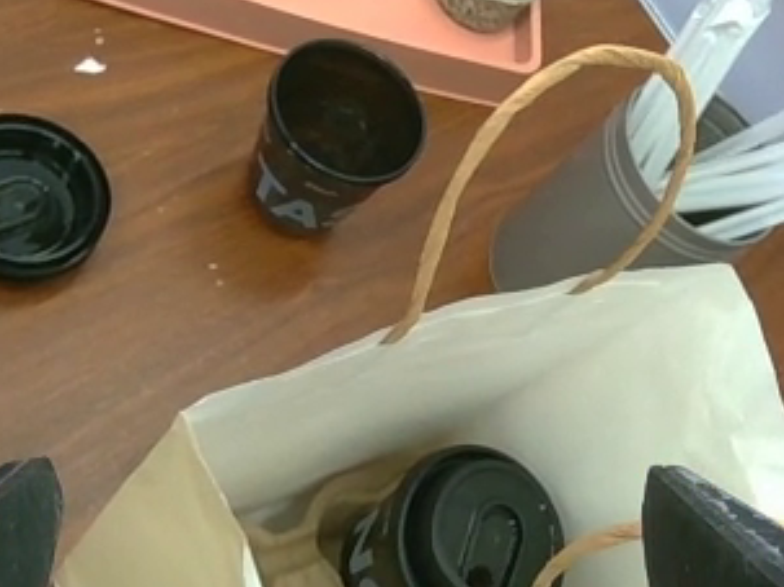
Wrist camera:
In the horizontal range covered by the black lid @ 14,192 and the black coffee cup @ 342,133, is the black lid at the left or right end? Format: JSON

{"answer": "left"}

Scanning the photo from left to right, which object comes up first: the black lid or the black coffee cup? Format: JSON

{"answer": "the black lid"}

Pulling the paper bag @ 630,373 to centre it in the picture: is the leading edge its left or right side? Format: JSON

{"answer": "left"}

